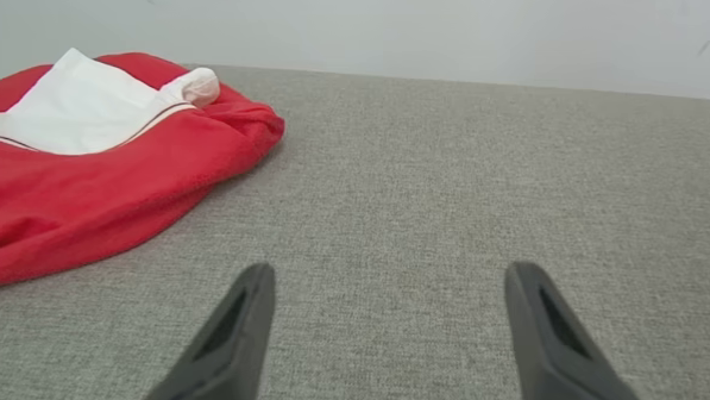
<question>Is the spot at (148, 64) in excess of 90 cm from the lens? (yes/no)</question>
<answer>no</answer>
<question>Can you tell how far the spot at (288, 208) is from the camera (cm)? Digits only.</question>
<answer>26.0</answer>
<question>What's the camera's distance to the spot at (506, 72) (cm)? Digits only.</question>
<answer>58.5</answer>
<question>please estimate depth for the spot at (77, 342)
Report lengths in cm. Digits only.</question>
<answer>19.9</answer>
